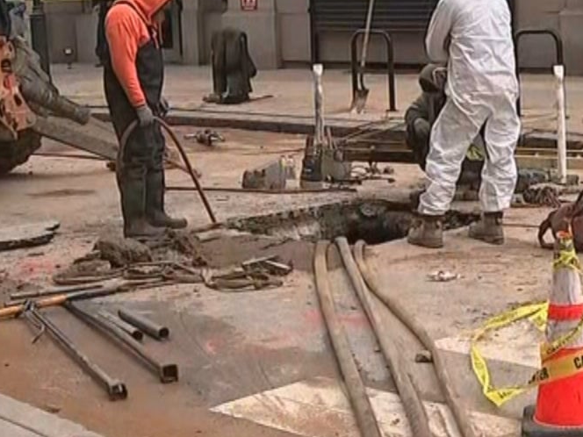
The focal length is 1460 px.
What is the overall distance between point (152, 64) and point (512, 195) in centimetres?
272

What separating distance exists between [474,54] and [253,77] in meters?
13.7

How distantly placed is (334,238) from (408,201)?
781mm

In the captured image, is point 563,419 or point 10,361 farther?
point 10,361

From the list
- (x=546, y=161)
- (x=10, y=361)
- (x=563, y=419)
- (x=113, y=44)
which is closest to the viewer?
(x=563, y=419)

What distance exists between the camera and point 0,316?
8335mm

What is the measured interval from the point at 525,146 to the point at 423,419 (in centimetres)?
904

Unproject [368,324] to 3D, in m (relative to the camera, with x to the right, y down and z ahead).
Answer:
(0.41, 0.56, 7.68)

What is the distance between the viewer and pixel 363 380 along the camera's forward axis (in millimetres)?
6703

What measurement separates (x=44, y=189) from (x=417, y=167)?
3466 millimetres

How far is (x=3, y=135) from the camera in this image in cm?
1264

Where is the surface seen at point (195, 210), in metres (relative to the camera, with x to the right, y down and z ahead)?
(-0.77, -0.07, 11.77)

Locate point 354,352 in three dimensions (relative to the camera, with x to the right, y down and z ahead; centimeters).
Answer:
(31, 66, 722)

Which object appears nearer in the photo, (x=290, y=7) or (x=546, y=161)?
(x=546, y=161)

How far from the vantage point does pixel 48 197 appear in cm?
1315

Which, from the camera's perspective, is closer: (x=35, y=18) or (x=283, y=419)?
(x=283, y=419)

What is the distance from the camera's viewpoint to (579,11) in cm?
2114

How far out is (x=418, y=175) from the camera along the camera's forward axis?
12948 millimetres

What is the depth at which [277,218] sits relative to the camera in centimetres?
1109

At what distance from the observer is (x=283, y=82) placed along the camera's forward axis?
23600 millimetres

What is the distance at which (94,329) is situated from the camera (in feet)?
26.2

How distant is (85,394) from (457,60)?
4.01 m

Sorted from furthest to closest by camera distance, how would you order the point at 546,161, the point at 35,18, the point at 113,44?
the point at 35,18, the point at 546,161, the point at 113,44
